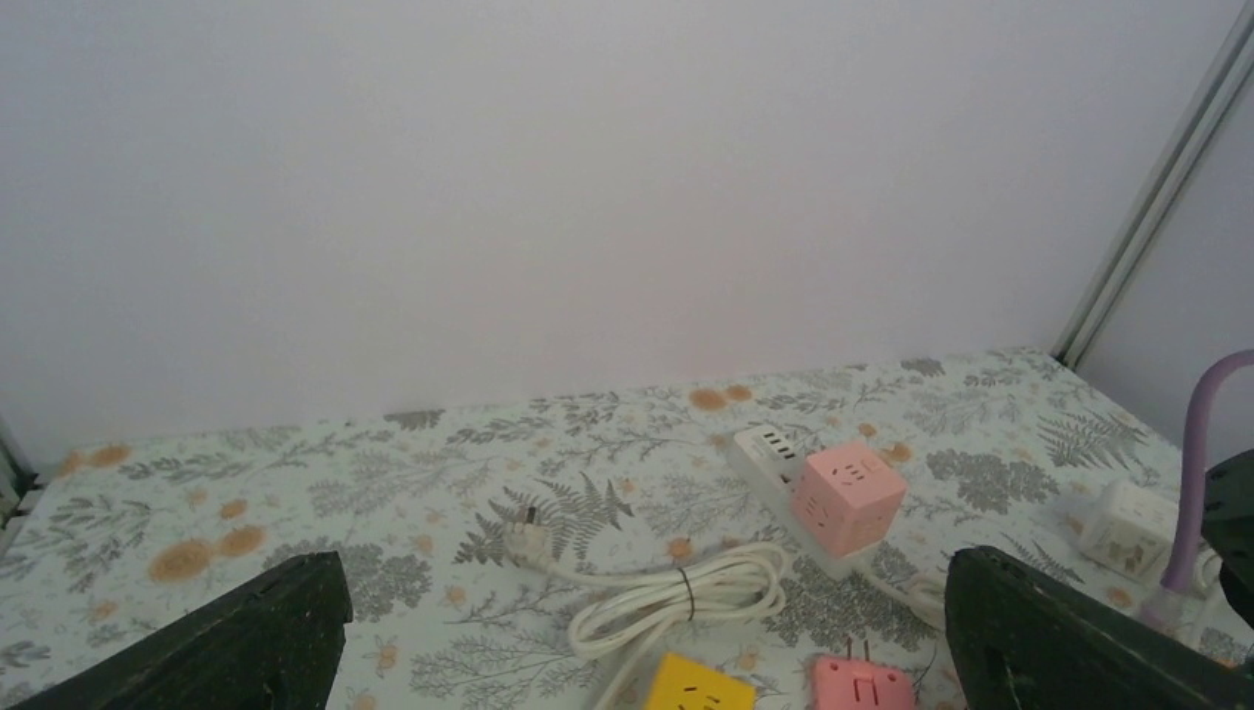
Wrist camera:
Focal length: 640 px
> Which half of a mirrored copy of this photo contains the pink adapter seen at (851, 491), left or right?
Left.
> To blur out the pink adapter for privacy, which half of the image can stay sharp, right or left?
Left.
